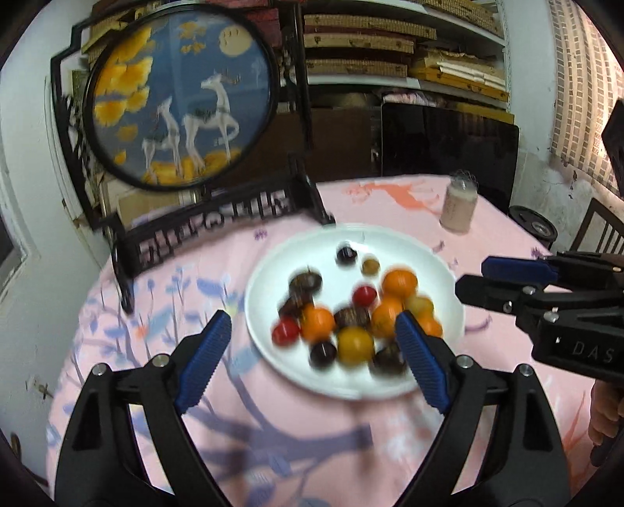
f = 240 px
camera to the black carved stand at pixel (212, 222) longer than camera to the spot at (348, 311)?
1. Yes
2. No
1. Yes
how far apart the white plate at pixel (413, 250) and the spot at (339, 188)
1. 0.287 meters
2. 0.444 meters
1. 0.287 meters
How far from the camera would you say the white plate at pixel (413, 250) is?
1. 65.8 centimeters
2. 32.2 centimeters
2. 32.2 centimeters
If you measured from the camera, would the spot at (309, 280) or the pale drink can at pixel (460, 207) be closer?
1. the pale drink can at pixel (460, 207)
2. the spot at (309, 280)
2. the spot at (309, 280)
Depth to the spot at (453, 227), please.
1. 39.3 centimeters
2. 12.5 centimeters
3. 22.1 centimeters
1. 39.3 centimeters
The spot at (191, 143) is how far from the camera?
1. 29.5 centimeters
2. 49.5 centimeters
1. 29.5 centimeters
